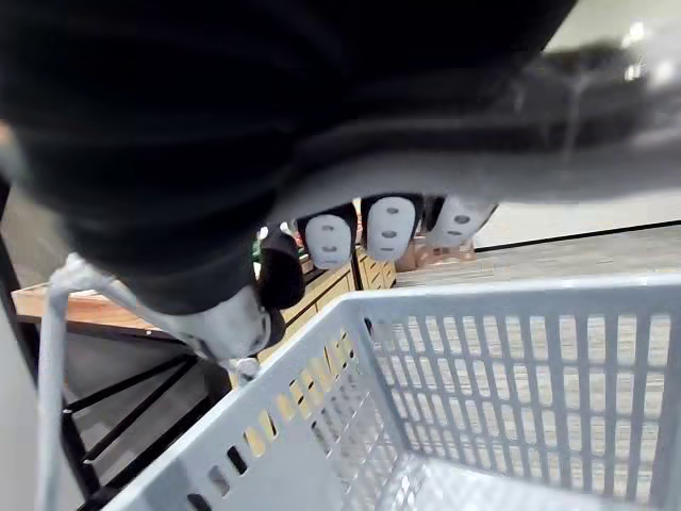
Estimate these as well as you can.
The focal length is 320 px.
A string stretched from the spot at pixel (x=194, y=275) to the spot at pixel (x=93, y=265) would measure 2.1cm.
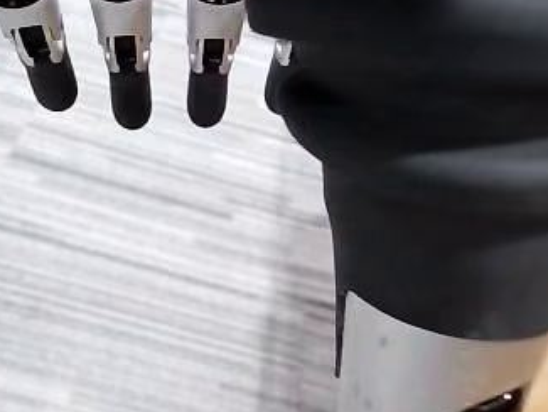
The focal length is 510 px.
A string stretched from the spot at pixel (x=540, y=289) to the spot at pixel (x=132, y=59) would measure 13.2cm.
